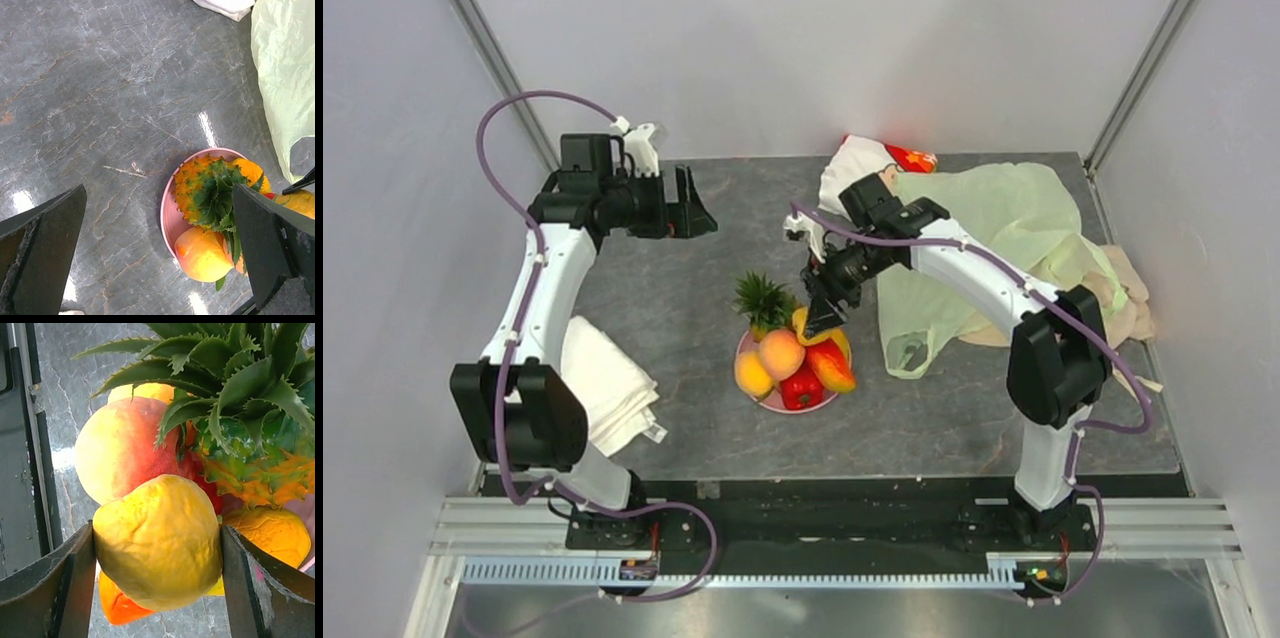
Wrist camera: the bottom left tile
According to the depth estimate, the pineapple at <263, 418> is 14.4 cm from the camera.
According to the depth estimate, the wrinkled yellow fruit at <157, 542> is 12.3 cm from the camera.
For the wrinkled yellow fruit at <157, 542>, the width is 5.4 cm.
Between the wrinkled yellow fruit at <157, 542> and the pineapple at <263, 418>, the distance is 7.5 cm.
